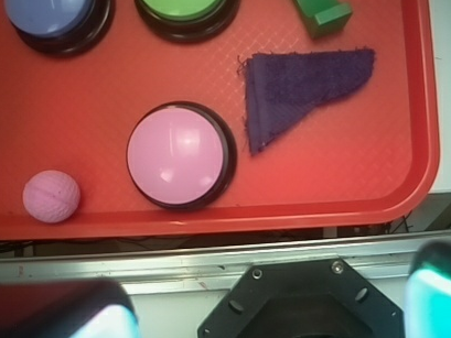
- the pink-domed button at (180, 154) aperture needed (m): 0.077
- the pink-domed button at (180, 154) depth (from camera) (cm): 26.3
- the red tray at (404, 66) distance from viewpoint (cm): 30.1
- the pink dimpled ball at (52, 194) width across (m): 0.040
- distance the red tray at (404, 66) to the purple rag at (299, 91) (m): 0.093
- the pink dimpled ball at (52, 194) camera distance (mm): 262
